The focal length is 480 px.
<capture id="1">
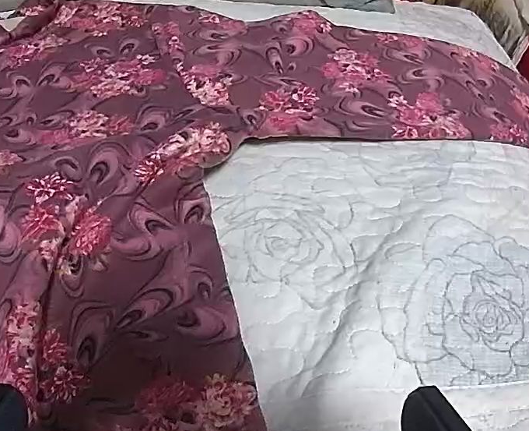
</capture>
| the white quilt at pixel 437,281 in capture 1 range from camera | 0.234 m |
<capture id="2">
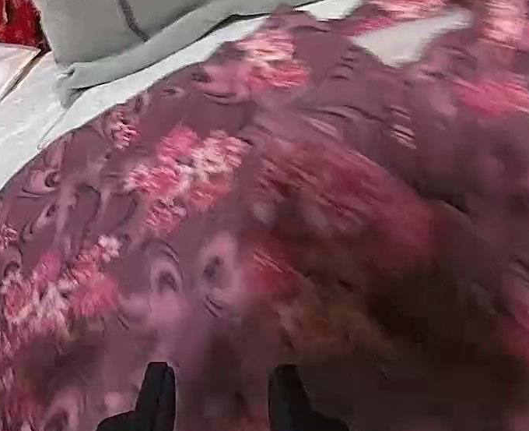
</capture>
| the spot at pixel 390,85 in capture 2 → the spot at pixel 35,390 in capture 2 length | 0.187 m |
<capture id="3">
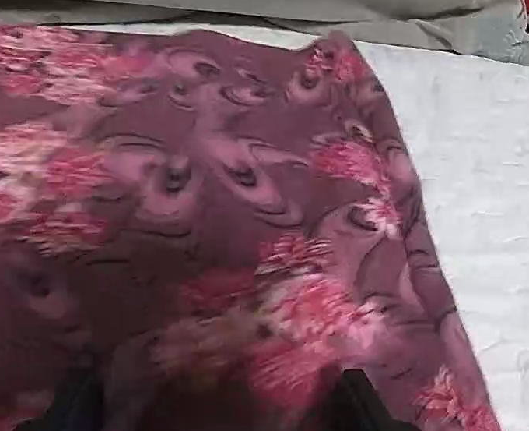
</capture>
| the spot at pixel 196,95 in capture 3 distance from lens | 0.191 m |
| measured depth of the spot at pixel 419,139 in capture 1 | 0.306 m |
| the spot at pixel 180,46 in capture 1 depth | 0.347 m |
